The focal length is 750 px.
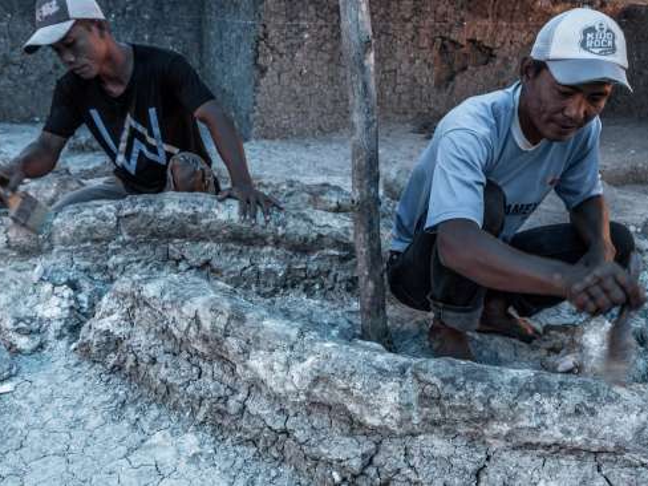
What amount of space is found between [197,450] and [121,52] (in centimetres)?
173

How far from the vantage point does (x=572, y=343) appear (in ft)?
8.73

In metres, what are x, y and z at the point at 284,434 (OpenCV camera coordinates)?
(-0.11, 0.54, 2.12)

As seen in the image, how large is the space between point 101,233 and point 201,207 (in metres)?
0.39

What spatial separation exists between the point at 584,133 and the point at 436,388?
0.98 m

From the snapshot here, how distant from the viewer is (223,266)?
2950 mm

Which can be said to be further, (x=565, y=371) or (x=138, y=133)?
(x=138, y=133)

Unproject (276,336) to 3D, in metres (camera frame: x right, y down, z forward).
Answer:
(-0.14, 0.27, 2.19)

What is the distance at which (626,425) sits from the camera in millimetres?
1808

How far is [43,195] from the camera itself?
13.9 ft

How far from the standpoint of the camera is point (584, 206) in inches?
99.1

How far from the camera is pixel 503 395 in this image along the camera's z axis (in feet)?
6.20

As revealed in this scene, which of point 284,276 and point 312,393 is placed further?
point 284,276

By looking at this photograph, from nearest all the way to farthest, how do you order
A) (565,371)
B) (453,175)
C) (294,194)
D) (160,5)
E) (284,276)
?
(453,175)
(565,371)
(284,276)
(294,194)
(160,5)

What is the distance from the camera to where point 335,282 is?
299 cm

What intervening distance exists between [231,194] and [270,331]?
2.95ft

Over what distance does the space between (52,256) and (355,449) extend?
4.98 feet

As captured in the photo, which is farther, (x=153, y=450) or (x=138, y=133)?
(x=138, y=133)

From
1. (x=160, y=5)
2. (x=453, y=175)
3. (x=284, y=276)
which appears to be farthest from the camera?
(x=160, y=5)

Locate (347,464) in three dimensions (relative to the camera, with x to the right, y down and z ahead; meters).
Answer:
(0.06, 0.58, 1.99)

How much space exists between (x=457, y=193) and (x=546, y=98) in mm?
362

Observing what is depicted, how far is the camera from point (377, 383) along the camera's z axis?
1992mm

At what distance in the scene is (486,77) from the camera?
7.40 metres
